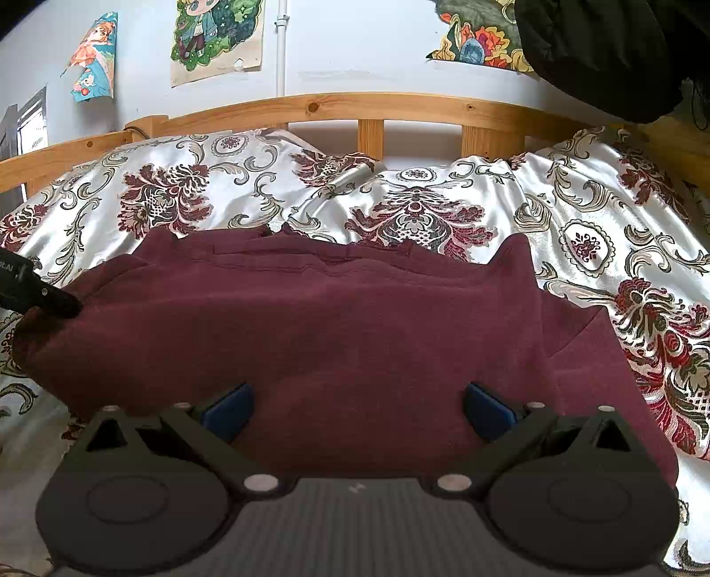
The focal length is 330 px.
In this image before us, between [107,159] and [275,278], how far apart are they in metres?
0.430

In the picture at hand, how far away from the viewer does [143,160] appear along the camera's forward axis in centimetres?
39.9

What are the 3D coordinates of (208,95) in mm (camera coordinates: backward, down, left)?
(-573, -487, 342)

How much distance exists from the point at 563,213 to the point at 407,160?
0.330 m

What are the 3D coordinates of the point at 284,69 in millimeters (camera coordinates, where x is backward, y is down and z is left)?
(-538, -499, 157)

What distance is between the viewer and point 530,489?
0.163 feet

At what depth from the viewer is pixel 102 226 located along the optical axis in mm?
310

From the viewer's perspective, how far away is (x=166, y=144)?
0.447 metres

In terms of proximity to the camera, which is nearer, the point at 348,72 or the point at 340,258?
the point at 340,258

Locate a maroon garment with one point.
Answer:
(337, 329)

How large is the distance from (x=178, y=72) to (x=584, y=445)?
914 millimetres

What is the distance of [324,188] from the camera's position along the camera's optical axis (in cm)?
43.4

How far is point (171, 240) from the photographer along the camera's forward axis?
0.304 m

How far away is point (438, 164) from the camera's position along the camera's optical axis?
0.553 metres

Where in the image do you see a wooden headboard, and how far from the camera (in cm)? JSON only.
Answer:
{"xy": [373, 107], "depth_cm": 50.4}

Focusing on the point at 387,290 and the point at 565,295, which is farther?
the point at 565,295

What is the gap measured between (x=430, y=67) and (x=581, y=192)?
39.4 centimetres

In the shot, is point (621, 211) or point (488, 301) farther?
point (621, 211)

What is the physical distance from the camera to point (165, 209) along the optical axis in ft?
1.247
